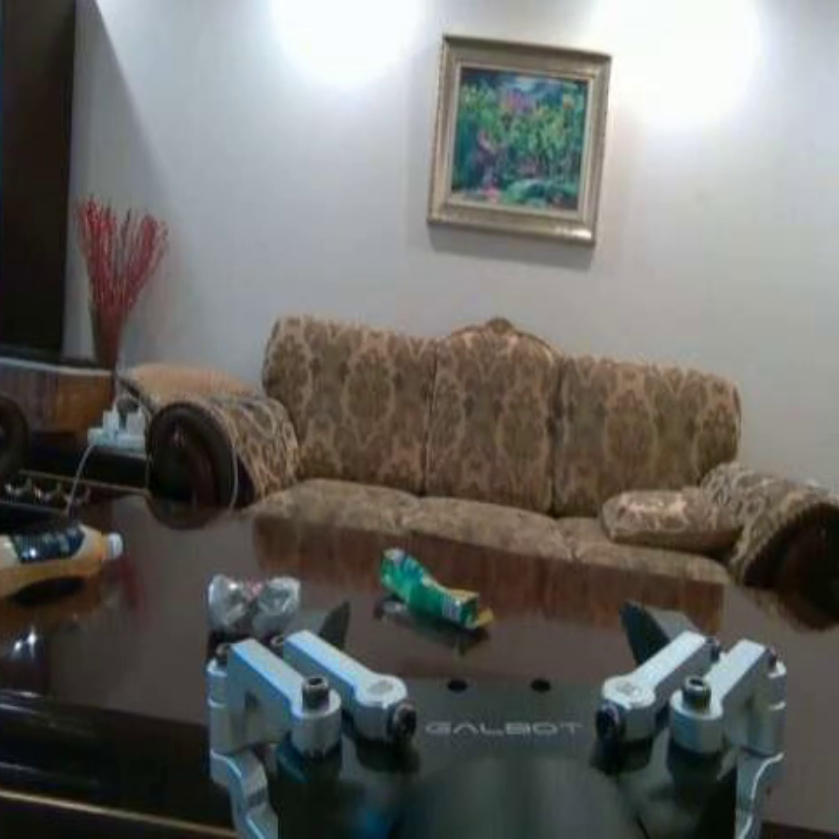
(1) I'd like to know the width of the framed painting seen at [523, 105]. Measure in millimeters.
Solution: around 796 millimeters
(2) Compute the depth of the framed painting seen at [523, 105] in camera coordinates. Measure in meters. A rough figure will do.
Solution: around 2.67 meters
